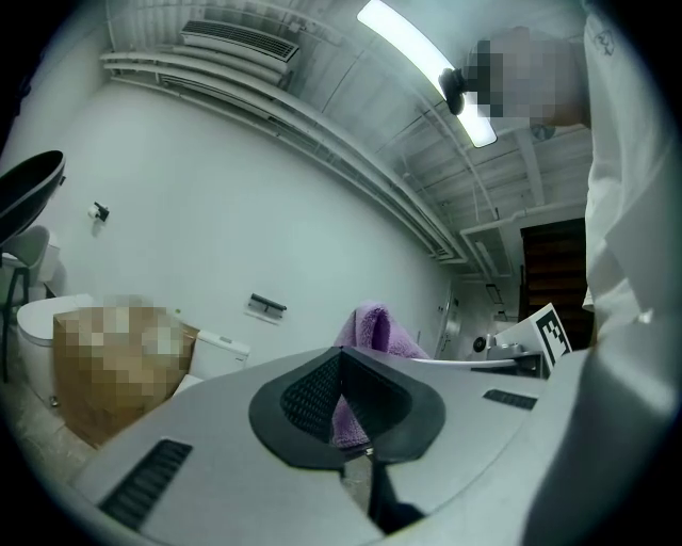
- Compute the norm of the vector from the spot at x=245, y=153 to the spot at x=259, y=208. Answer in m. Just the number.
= 0.60
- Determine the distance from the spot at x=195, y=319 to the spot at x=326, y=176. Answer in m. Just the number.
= 1.76
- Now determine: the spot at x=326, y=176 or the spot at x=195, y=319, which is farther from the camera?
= spot at x=326, y=176
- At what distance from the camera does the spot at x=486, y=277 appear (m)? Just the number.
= 2.43
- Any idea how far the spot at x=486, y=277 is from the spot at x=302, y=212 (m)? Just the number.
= 3.31
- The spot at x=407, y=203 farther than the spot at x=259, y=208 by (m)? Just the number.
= 0.46
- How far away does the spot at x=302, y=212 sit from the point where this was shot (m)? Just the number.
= 1.40
